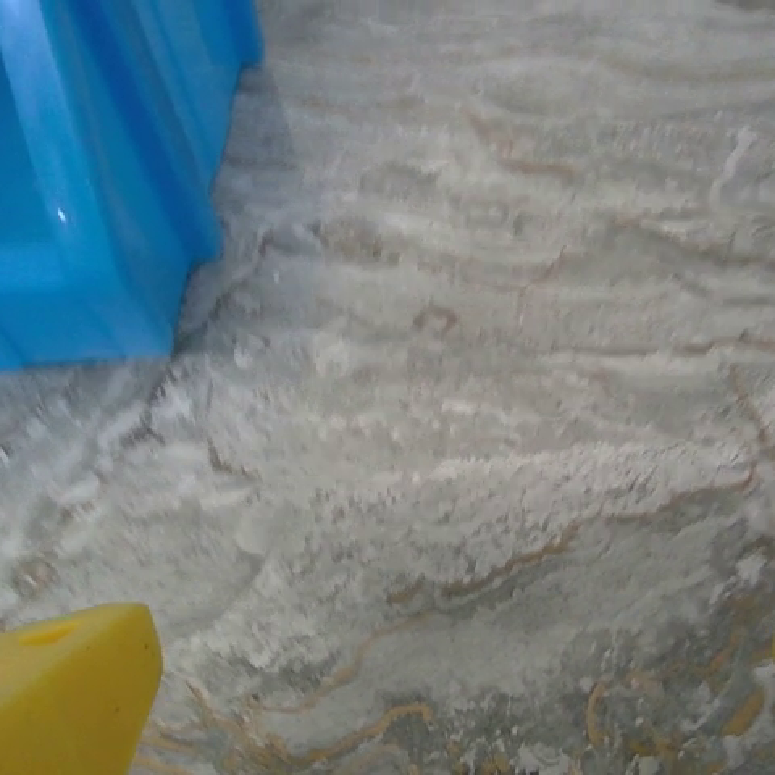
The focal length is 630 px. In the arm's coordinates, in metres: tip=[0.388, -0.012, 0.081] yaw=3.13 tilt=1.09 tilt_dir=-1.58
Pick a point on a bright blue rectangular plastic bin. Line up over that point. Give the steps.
Bright blue rectangular plastic bin: pixel (89, 192)
Where the gripper would land: (470, 713)
Gap right in the picture ≈ -0.085 m
Gap up in the picture ≈ 0.094 m
Picture right, in the arm's axes = (cos(yaw), sin(yaw)) = (cos(3.13), sin(3.13)) = (-1.000, 0.012)
Picture up, in the arm's axes = (-sin(yaw), cos(yaw)) = (-0.012, -1.000)
Move = gap right × picture right + gap up × picture up = -0.085 × (-1.000, 0.012) + 0.094 × (-0.012, -1.000) = (0.084, -0.095) m
Target = tip + move = (0.388, -0.012) + (0.084, -0.095) = (0.472, -0.107) m
Distance to move = √(0.084² + (-0.095)²) = 0.127 m
Already lined up (within 0.02 m)? 0.127 ≥ 0.02, so no
